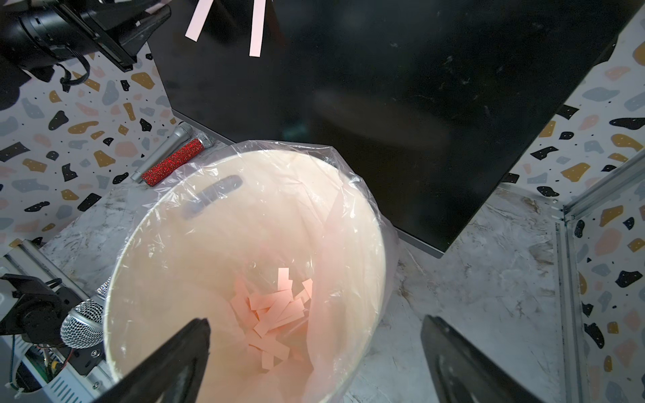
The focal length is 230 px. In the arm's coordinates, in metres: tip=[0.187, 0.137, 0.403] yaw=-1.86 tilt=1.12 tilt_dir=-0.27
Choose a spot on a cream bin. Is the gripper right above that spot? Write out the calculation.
Cream bin: pixel (115, 278)
Going straight down, the gripper lands at: (325, 355)
Error right in the image ≈ -0.192 m
Error up in the image ≈ 0.053 m
Image right, in the arm's axes = (cos(yaw), sin(yaw)) = (cos(-1.86), sin(-1.86)) = (-0.285, -0.958)
Image up, in the arm's axes = (-sin(yaw), cos(yaw)) = (0.958, -0.285)
Move = error right × image right + error up × image up = -0.192 × (-0.285, -0.958) + 0.053 × (0.958, -0.285) = (0.105, 0.169) m
Goal = tip + move = (0.187, 0.137) + (0.105, 0.169) = (0.292, 0.306) m
Distance to move = √(0.105² + 0.169²) = 0.199 m
Lined up (within 0.02 m)? 0.199 ≥ 0.02, so no
